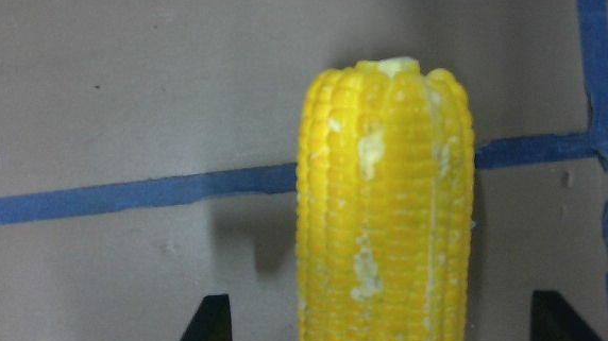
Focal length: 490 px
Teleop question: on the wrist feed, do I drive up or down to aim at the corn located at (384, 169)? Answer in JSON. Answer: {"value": "up"}
